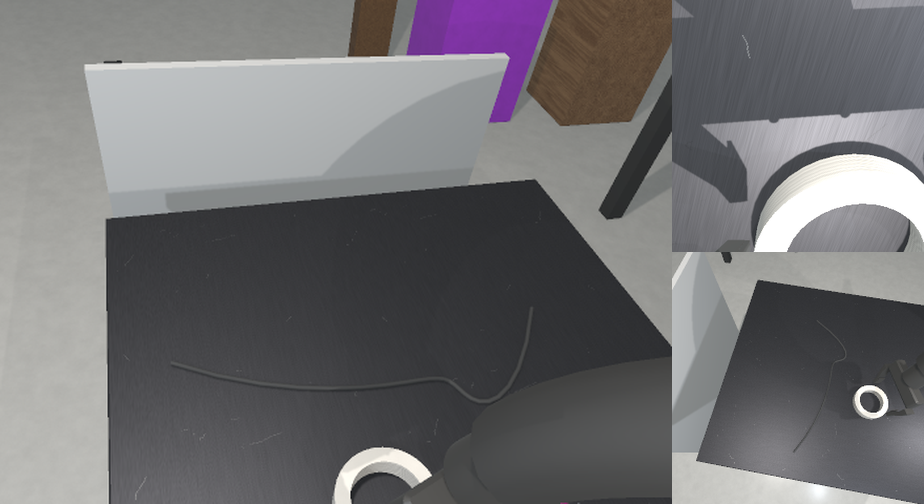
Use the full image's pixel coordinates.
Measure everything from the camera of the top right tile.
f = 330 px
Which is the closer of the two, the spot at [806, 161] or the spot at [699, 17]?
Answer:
The spot at [699, 17].
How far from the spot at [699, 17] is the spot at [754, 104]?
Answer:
0.045m.
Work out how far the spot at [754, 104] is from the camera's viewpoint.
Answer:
0.167m.
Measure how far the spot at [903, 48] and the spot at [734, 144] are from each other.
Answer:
0.096m.
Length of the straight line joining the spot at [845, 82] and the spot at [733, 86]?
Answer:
0.054m.
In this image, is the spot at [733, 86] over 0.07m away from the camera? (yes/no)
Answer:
Yes.
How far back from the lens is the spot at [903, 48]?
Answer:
0.159m.
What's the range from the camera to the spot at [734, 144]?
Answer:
0.173m.
